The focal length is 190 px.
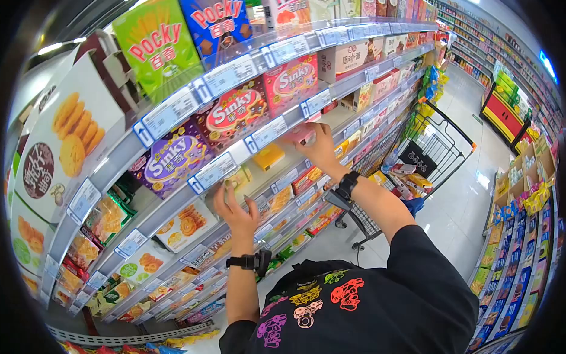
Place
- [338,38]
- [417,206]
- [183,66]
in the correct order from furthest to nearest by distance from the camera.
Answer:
[417,206] > [338,38] > [183,66]

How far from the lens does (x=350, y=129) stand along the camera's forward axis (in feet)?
2.017

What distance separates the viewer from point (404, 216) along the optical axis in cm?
30.7

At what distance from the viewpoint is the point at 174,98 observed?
0.196 meters

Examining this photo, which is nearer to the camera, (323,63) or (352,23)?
(352,23)

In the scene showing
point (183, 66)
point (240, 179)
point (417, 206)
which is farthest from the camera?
point (417, 206)

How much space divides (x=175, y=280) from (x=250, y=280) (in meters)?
0.377

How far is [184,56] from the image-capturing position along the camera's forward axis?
0.589 ft

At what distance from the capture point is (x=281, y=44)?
0.803 ft

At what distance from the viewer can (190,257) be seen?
0.459 metres

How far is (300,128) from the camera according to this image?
20.36 inches

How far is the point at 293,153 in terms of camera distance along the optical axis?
0.574 m

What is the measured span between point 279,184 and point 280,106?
236 mm

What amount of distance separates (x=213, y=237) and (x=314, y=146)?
0.374m

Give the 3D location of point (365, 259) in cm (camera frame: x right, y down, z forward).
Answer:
(62.5, 63.4, 122.7)

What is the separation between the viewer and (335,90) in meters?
0.418

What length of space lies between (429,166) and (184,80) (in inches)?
49.61

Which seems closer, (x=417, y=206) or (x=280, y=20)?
(x=280, y=20)

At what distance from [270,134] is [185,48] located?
0.234 m

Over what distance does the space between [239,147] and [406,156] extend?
1.136 m

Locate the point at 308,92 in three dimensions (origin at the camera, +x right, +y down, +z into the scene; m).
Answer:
(0.058, -0.192, 0.390)

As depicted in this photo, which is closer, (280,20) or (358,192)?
(280,20)

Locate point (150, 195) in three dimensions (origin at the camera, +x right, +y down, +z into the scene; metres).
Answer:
(-0.289, 0.040, 0.330)
